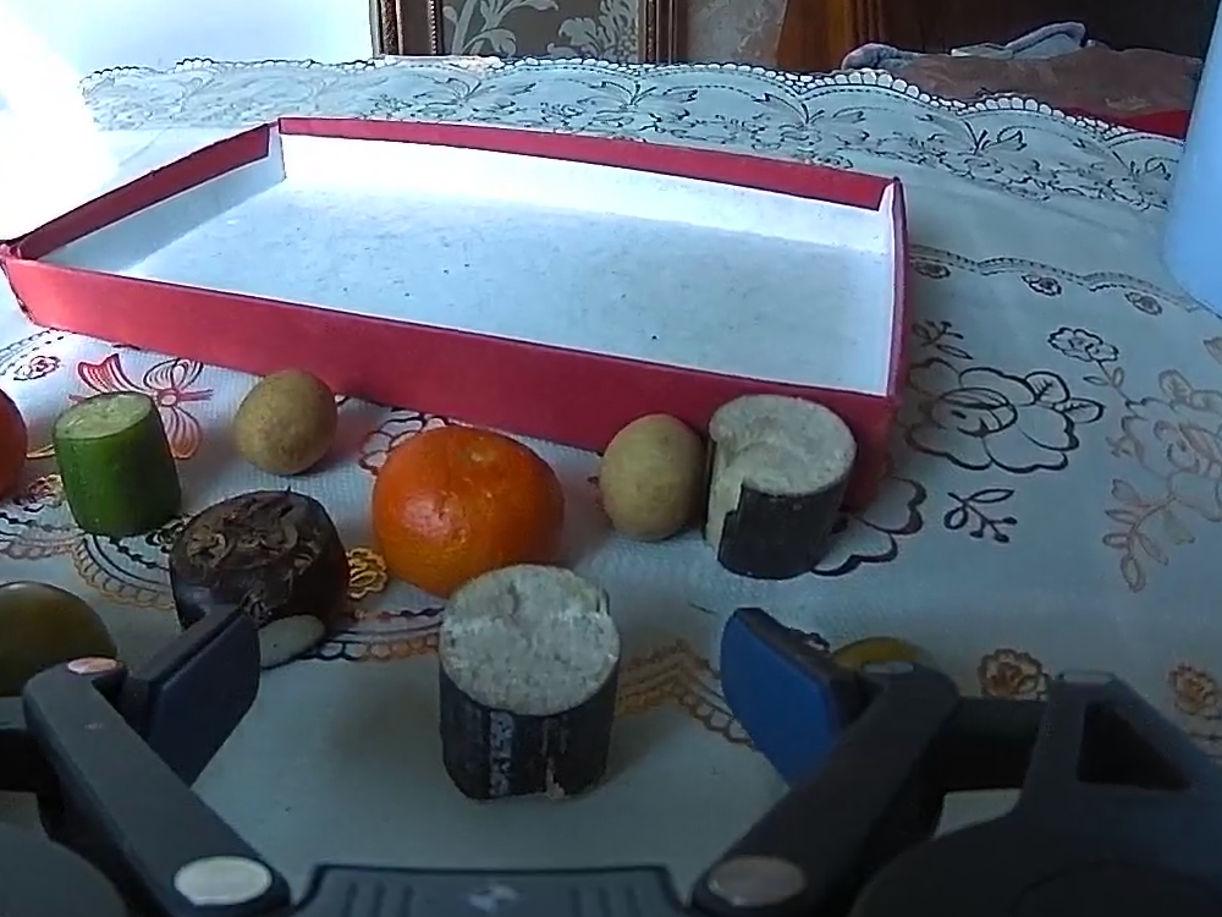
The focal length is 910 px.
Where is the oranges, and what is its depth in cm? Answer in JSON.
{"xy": [467, 510], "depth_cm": 19.5}
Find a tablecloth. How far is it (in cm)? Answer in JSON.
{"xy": [1128, 383], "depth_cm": 27.1}
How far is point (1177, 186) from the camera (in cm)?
35.9
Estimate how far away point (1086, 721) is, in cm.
7.0
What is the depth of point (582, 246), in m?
0.371
